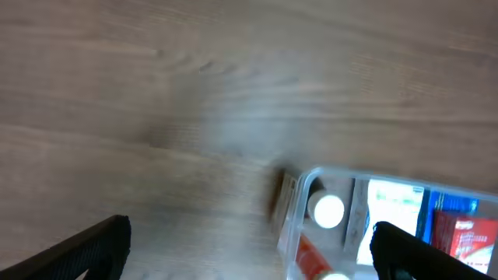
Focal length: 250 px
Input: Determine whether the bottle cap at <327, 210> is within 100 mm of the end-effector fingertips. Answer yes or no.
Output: no
